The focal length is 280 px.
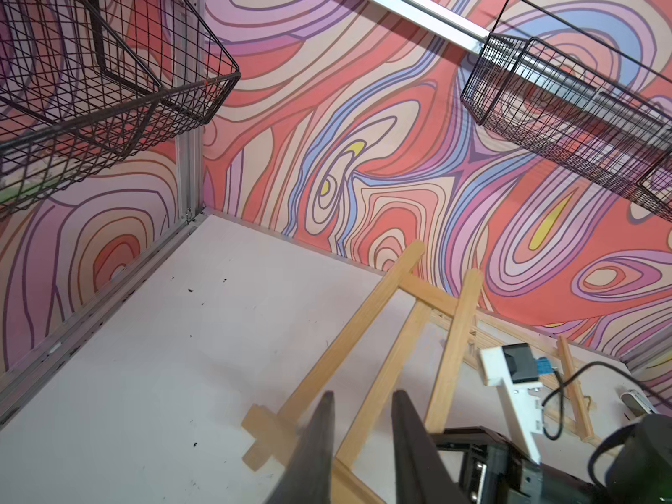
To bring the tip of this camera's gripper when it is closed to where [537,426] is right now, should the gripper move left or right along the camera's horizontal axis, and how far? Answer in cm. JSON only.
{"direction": "right", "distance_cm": 16.4}

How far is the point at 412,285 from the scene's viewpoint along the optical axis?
1.022 ft

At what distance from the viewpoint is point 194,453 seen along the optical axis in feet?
1.133

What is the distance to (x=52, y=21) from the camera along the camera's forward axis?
0.961ft

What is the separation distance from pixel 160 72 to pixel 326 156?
0.286 metres

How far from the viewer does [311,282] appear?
0.584 m

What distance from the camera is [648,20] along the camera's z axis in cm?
37.0

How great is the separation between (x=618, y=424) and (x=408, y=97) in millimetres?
760

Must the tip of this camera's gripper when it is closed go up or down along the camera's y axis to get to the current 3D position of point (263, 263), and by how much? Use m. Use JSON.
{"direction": "up", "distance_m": 0.029}

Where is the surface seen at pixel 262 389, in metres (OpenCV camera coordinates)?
(-0.101, 0.181, 0.413)

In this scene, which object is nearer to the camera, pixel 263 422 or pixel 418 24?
pixel 263 422

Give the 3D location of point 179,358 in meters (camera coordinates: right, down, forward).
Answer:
(-0.213, 0.138, 0.416)

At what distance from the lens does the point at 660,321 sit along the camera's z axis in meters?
0.637

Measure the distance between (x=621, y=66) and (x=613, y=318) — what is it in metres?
0.576

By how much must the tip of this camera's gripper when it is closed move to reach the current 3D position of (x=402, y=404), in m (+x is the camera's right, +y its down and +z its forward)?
(0.010, -0.007, -0.012)

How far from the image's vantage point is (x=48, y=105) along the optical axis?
0.331 m

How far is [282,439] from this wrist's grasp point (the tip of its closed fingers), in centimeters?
19.9

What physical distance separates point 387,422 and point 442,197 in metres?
0.417

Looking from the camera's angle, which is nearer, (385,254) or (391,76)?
(391,76)

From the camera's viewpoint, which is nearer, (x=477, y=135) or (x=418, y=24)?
(x=418, y=24)

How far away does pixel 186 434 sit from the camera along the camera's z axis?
356 millimetres

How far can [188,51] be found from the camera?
478mm

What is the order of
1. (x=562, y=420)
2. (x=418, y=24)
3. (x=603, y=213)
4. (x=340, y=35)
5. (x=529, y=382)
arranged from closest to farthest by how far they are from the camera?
1. (x=529, y=382)
2. (x=418, y=24)
3. (x=340, y=35)
4. (x=562, y=420)
5. (x=603, y=213)

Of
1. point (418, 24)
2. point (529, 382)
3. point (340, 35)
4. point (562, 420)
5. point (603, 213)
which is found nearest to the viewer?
point (529, 382)

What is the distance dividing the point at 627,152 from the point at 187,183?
2.788 ft

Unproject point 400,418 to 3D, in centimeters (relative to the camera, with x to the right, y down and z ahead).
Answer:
(1.9, 4.4, 7.9)

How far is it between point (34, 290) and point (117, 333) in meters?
0.102
